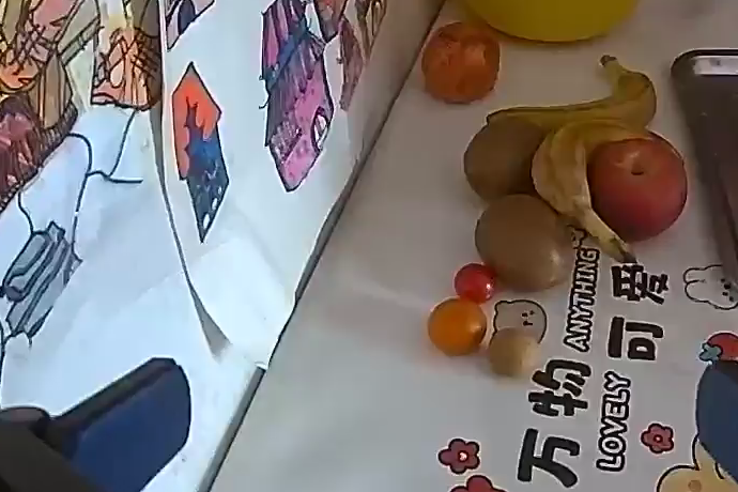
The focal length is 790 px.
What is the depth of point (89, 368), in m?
0.267
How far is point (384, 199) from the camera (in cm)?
55.3
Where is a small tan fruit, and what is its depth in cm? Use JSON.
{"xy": [511, 353], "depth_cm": 42.7}
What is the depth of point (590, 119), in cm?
58.0
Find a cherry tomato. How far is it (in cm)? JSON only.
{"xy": [474, 283], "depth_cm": 46.8}
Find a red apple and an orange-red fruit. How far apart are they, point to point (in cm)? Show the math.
Red apple: at (637, 184), depth: about 48.8 cm
Orange-red fruit: at (461, 61), depth: about 60.9 cm
Gap across the image: about 14.3 cm
Depth gap = 60.9 - 48.8 = 12.1 cm
Total distance = sqrt(gap across the image^2 + depth gap^2) = sqrt(14.3^2 + 12.1^2) = 18.7 cm
